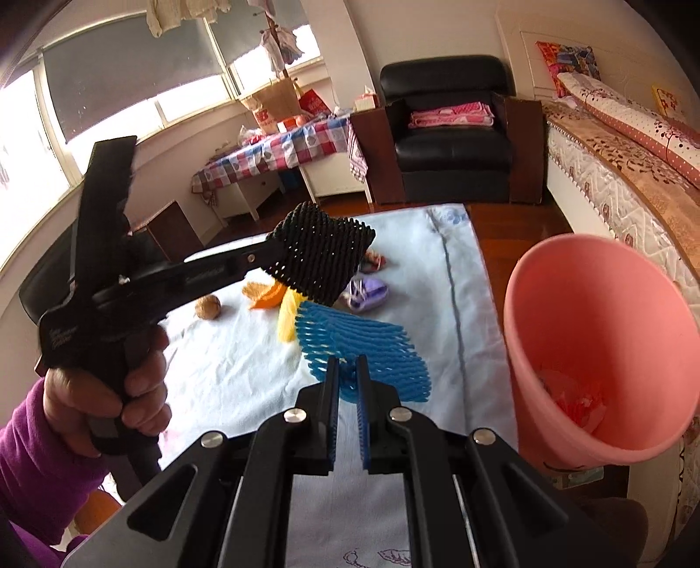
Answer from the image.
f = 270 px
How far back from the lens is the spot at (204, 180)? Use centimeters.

163.9 centimeters

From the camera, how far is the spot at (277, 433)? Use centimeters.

7.0 centimeters

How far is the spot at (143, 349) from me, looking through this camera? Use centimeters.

11.7 centimeters

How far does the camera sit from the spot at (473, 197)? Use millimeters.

1164 millimeters

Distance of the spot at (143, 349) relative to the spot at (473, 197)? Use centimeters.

138.1 centimeters

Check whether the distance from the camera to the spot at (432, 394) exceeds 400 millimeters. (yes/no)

No

